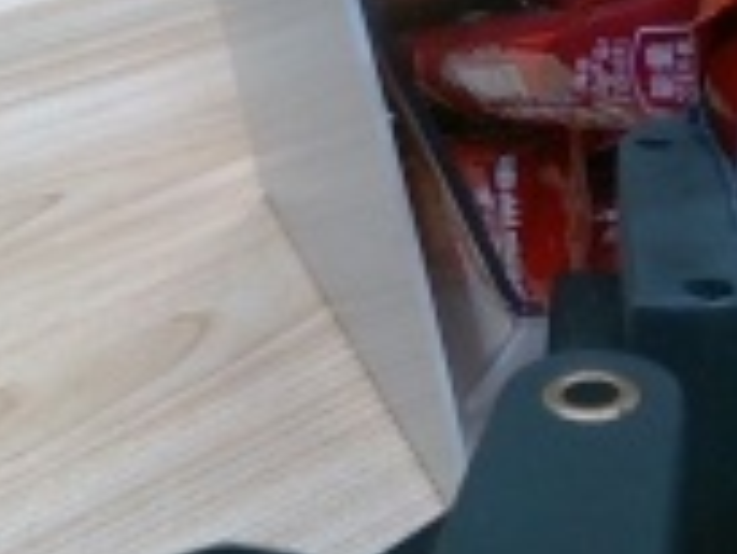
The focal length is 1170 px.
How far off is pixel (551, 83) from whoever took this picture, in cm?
I'd say 14.3 cm.
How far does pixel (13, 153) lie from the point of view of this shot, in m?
0.339 m, roughly.
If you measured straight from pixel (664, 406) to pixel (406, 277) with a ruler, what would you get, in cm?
The distance is about 13.3 cm.
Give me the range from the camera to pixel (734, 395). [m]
The camera is 0.080 m from pixel (734, 395).
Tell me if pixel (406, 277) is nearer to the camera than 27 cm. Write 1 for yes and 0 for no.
1
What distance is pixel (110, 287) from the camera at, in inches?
The camera is 11.7 in from pixel (110, 287).
